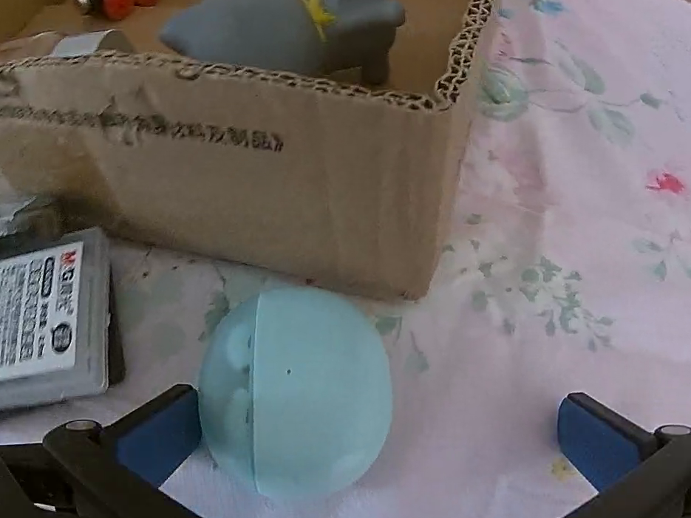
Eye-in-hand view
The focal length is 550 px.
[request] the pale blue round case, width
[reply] 4.9 cm
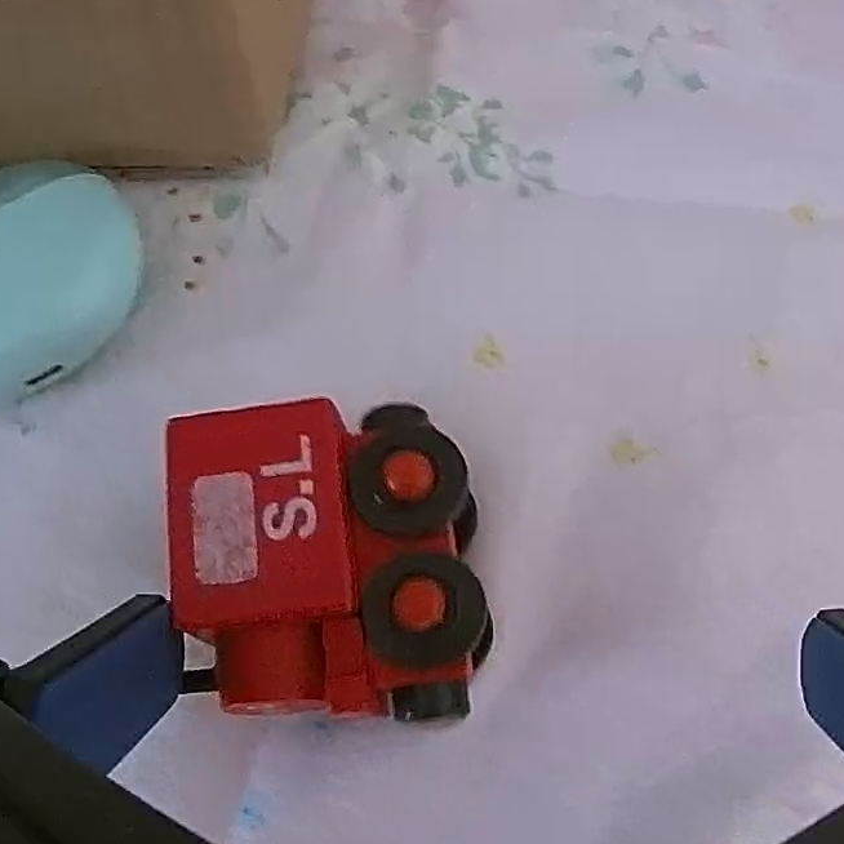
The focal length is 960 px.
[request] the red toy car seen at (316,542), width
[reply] 4.5 cm
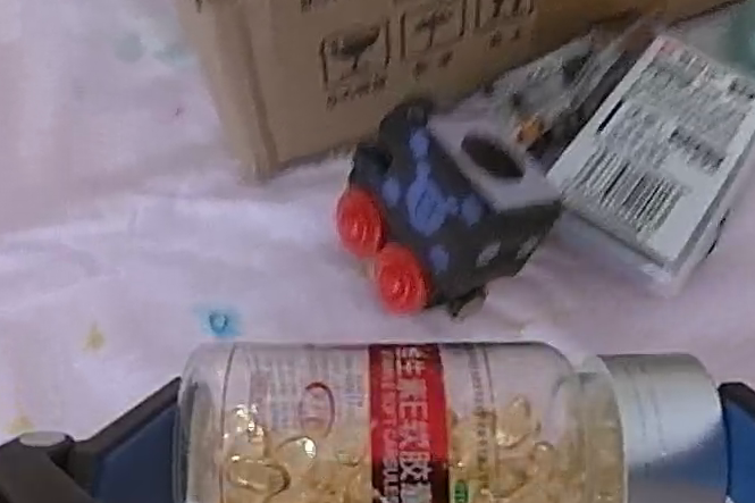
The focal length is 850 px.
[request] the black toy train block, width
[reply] 5.2 cm
